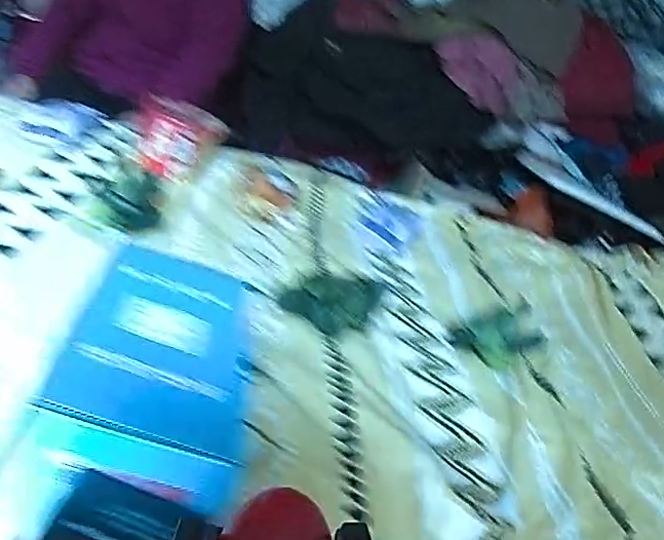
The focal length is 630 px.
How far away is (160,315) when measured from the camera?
0.29 meters

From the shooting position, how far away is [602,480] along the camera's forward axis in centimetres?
61.1

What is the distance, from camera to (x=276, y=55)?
150.2cm

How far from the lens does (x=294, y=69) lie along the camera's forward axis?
4.938 feet

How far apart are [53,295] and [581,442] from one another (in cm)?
58.9

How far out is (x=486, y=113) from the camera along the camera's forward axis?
154.2 centimetres

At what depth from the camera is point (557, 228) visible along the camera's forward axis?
1.54m

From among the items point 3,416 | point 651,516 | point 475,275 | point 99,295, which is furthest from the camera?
point 475,275

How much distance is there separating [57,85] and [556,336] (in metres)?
1.25

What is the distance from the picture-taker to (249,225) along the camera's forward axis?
2.997 feet

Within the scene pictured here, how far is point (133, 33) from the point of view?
1414mm

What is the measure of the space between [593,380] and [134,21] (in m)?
1.27

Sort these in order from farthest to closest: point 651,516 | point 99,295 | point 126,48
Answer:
point 126,48
point 651,516
point 99,295

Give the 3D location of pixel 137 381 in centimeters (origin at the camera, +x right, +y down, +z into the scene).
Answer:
(-7.7, 4.3, 23.9)

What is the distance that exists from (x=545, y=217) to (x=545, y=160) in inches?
6.11

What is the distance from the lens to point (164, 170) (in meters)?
0.96

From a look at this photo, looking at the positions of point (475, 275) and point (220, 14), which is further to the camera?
point (220, 14)

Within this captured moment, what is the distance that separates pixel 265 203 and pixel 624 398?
0.61 meters

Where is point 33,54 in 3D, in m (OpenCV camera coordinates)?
(-0.722, -0.567, 1.395)

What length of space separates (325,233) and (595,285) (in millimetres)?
571

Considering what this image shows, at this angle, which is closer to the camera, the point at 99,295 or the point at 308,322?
the point at 99,295

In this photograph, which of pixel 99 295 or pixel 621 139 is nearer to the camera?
pixel 99 295

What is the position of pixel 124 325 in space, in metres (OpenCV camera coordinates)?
(-0.093, 0.024, 0.273)
